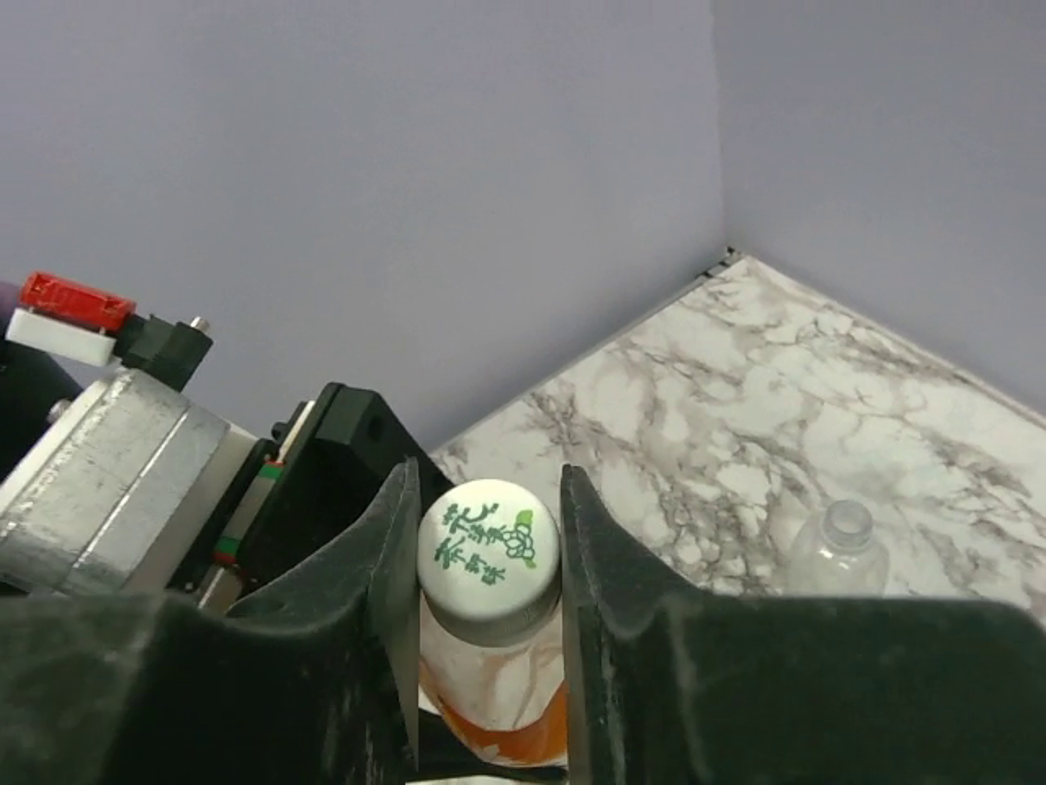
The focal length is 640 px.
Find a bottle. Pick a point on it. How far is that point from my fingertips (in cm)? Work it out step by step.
Where the fingertips would meet: pixel (502, 481), depth ≈ 14.9 cm
Bottle: pixel (837, 556), depth ≈ 41.2 cm
Forward = object depth − fingertip depth = 41.2 − 14.9 = 26.3 cm
Right of the fingertips ≈ 20.6 cm
Down from the fingertips ≈ 8.4 cm
Total distance = √(forward² + right² + down²) = √(26.3² + 20.6² + 8.4²) = 34.4 cm
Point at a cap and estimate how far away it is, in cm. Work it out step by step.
Pixel: (487, 535)
Edge pixels: (488, 479), (488, 645)
Apparent span = 645 − 479 = 166 px
Physical span ≈ 3.1 cm
Distance from the camera = focal length × physical span ÷ apparent span = 640 × 3.1 ÷ 166 = 12.0 cm
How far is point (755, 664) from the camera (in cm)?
3.1
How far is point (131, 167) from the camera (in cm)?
49.5
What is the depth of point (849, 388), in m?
0.698
